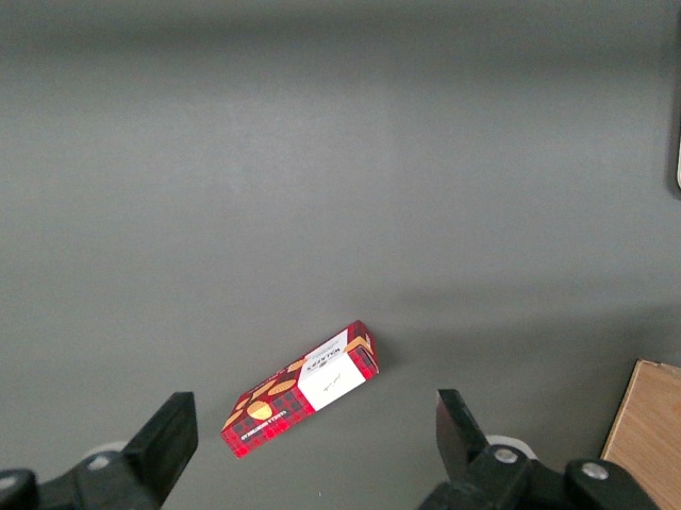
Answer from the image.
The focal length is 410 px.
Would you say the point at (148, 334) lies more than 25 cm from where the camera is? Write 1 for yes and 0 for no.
1
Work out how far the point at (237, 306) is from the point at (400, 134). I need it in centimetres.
about 31.4 cm
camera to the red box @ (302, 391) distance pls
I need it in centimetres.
about 46.7 cm
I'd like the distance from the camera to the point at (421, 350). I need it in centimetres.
about 56.8 cm
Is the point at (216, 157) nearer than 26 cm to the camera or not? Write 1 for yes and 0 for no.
0
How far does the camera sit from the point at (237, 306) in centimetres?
about 56.4 cm
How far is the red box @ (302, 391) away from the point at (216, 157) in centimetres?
about 31.3 cm
